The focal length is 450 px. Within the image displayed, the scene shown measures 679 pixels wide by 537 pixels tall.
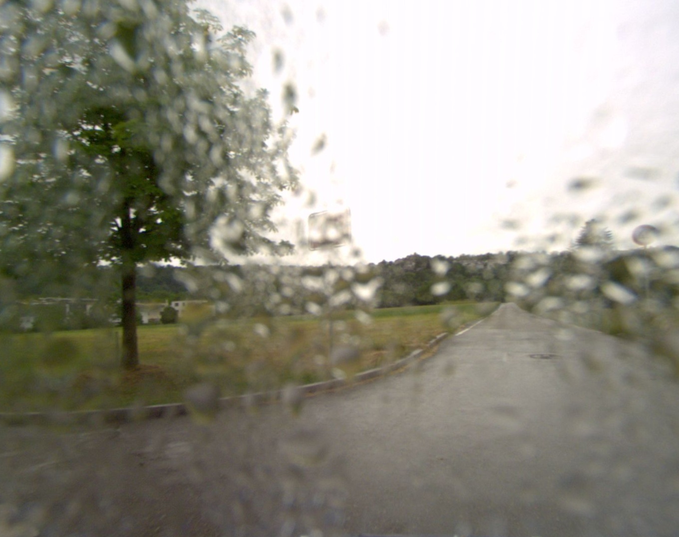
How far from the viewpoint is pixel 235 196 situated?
7.38m

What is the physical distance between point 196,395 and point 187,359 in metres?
3.73

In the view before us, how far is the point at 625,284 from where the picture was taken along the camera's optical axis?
74076 millimetres

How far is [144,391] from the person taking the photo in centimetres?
748

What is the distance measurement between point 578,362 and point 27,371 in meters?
11.9

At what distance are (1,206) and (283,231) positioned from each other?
4032mm

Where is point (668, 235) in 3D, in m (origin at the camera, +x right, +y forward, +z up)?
(9.08, 13.55, 0.85)

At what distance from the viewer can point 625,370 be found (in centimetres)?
751

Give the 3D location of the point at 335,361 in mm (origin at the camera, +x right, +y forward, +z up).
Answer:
(-138, 9165, -1911)

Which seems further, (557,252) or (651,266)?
(557,252)

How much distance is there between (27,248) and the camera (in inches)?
347

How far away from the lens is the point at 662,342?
35.4 ft

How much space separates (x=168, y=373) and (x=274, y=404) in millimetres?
3411

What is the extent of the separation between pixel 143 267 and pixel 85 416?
263 cm

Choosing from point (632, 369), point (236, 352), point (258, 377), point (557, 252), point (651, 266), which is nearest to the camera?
point (632, 369)

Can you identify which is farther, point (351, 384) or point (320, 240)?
point (320, 240)

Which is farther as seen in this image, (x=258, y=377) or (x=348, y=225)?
(x=258, y=377)

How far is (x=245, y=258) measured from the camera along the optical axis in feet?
30.0

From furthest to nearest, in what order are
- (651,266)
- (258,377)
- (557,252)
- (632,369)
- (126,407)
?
(557,252) → (651,266) → (258,377) → (632,369) → (126,407)

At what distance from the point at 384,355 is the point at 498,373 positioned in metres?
2.02

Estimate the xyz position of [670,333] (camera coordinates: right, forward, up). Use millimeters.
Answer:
(7481, 10889, -1515)

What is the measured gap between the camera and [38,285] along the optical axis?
671 cm

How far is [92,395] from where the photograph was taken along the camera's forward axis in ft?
23.7
